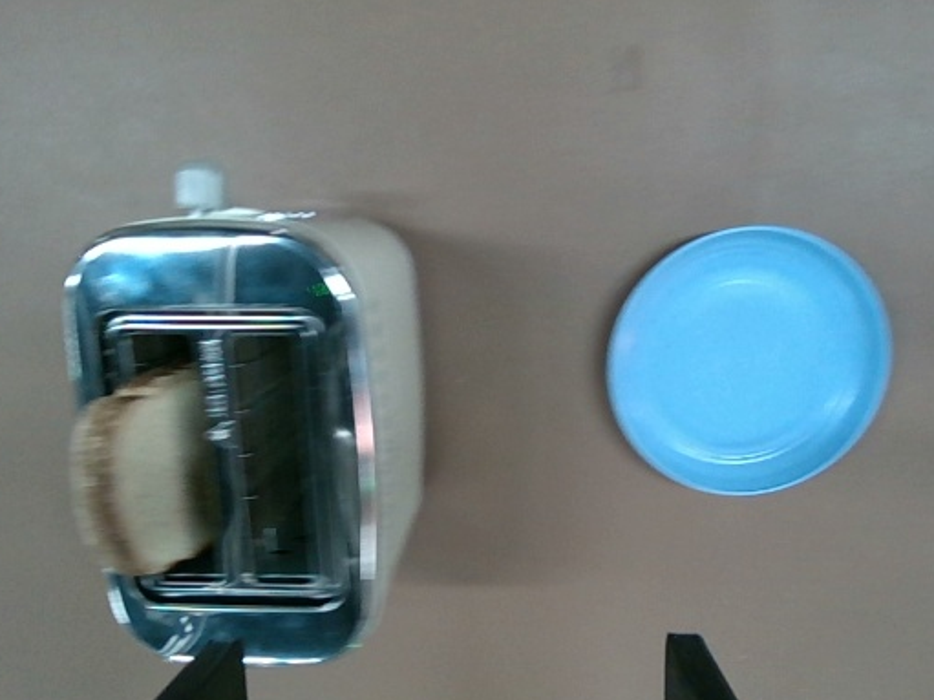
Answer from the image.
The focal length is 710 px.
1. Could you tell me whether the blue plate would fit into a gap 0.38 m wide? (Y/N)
Y.
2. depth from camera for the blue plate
Approximately 0.519 m.
